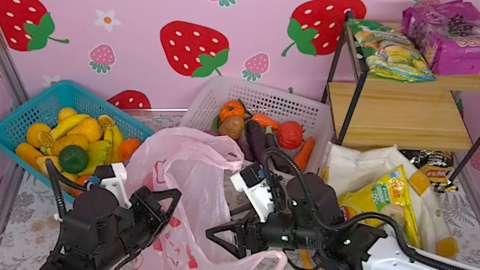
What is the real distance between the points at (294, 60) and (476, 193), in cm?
58.5
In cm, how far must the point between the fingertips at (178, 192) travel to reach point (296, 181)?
21.7
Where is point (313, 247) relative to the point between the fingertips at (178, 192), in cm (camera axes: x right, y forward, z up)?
21.8, -9.0, -7.7
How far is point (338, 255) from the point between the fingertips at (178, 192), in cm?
29.0
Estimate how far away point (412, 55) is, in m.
0.819
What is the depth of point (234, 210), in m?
0.771
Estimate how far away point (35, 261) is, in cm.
95.4
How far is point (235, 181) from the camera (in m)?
0.712
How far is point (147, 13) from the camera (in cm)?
105.1
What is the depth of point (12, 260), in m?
0.955
